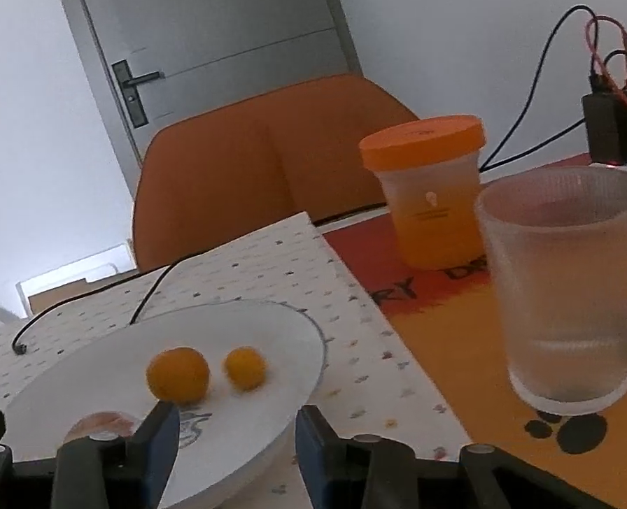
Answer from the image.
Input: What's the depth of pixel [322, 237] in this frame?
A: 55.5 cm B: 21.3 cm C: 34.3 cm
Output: A
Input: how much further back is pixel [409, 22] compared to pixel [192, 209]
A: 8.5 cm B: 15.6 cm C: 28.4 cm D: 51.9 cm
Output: D
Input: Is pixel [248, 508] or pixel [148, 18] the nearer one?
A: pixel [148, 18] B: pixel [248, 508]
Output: B
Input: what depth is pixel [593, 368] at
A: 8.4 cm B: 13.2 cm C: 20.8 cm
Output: C
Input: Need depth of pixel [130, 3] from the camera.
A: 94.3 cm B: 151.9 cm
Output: B
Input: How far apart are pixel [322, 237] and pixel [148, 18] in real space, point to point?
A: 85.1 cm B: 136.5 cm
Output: B
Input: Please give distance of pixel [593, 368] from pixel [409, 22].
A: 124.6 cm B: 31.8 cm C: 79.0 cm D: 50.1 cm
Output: A
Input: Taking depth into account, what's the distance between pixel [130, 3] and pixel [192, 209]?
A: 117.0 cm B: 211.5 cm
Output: A
